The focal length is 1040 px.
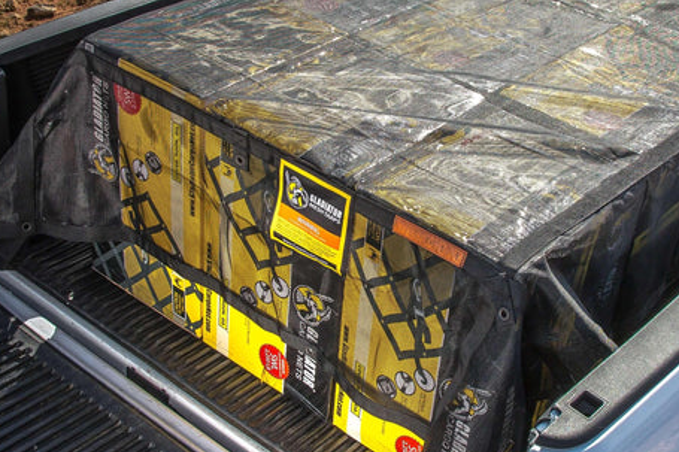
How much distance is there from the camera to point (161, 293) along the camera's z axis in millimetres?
3359

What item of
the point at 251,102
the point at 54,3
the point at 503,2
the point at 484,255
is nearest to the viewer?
the point at 484,255

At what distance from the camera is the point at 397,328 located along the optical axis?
8.55 feet

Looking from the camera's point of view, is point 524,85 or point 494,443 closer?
point 494,443

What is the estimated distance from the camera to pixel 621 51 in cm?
328

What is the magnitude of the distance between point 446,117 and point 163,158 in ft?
2.74

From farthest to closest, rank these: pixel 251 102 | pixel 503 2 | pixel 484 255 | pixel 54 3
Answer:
pixel 54 3 > pixel 503 2 > pixel 251 102 > pixel 484 255

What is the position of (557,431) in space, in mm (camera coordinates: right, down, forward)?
(449, 422, 2122)

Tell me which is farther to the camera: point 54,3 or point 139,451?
point 54,3

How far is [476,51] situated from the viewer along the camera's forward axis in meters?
3.21

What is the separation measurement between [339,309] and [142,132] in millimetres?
843

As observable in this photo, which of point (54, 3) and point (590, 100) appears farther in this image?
point (54, 3)

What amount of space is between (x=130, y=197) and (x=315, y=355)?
2.68ft

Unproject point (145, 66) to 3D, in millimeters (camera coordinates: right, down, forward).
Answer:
(-545, -455, 2990)

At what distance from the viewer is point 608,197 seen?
2608 mm

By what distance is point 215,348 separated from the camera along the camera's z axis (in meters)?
3.26

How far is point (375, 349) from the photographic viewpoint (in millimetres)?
2697

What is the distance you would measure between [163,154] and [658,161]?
1405 millimetres

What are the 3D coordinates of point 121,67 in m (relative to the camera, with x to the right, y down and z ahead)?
(-0.62, -0.46, 3.05)

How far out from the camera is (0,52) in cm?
329

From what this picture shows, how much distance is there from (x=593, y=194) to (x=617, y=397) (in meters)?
0.60

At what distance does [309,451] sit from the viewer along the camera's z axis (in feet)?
9.55

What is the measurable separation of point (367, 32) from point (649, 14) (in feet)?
3.39
